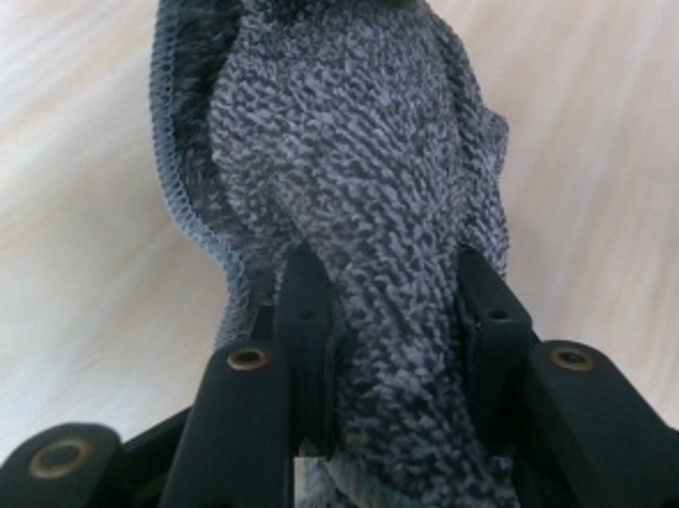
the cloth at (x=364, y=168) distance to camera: 3.4 inches.
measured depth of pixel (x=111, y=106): 6.6 inches.
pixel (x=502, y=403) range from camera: 3.0 inches.
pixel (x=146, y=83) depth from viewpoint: 6.9 inches.
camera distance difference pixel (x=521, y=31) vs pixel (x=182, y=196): 5.3 inches.
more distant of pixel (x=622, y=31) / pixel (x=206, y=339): Pixel (x=622, y=31).
